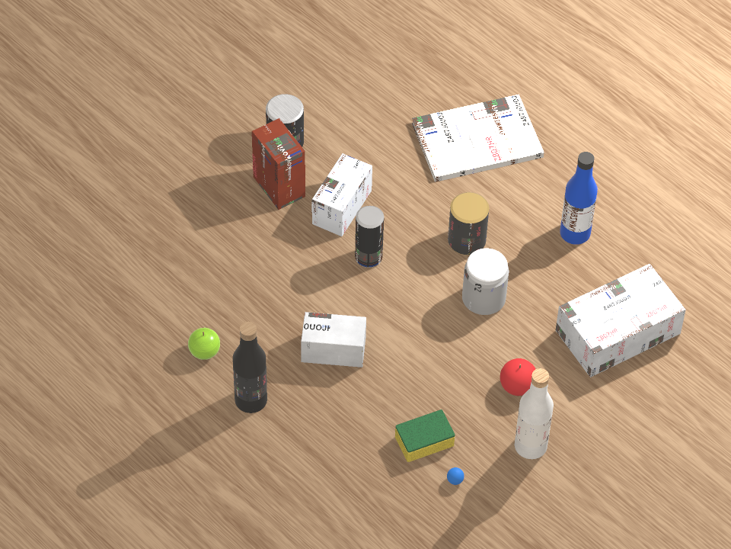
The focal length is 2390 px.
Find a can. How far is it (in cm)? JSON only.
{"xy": [467, 223], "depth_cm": 452.1}
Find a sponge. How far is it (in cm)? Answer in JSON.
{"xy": [424, 435], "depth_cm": 432.3}
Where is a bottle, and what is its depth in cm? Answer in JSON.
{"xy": [534, 418], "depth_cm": 423.2}
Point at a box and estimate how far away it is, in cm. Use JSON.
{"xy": [620, 319], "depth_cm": 442.8}
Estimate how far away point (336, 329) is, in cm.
441.8
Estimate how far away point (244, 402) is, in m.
4.37
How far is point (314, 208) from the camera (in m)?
4.60
